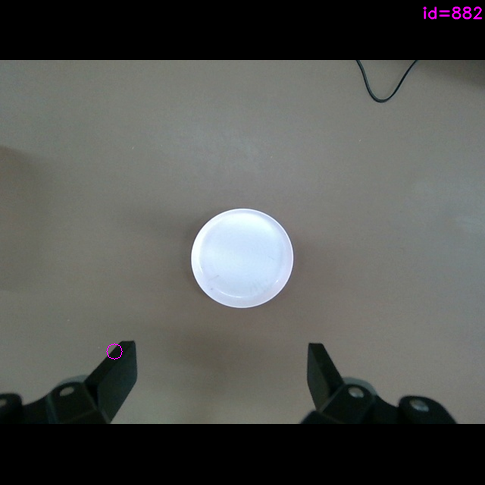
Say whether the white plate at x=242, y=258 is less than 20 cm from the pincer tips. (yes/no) no
